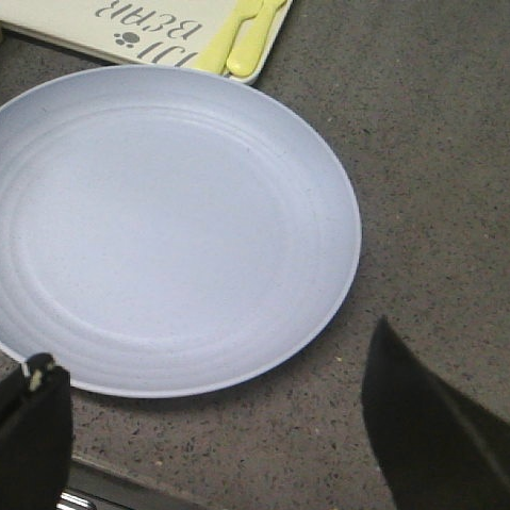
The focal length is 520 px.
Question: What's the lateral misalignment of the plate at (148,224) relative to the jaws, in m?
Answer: 0.037 to the left

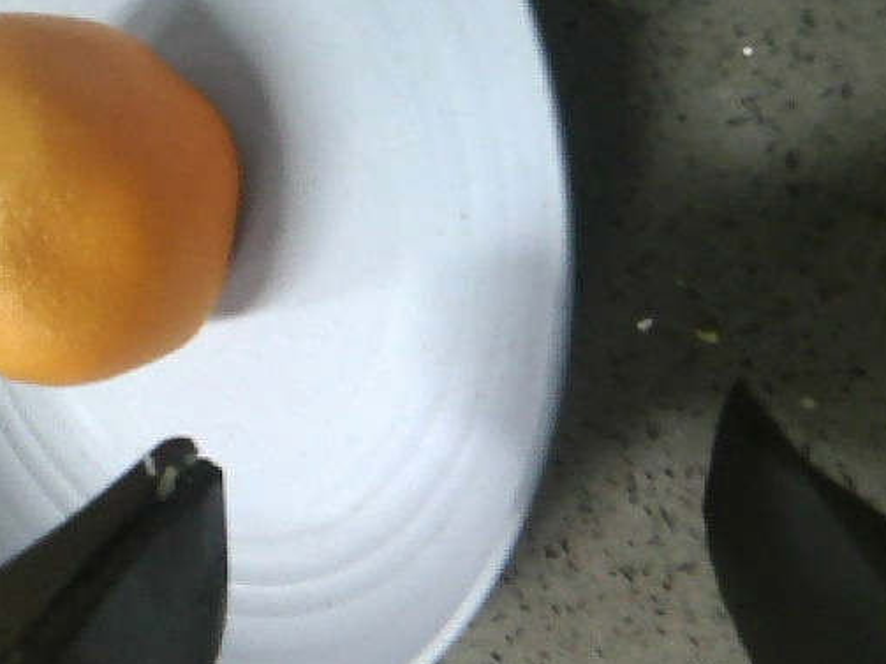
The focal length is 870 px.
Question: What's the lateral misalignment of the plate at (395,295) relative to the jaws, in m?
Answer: 0.013 to the left

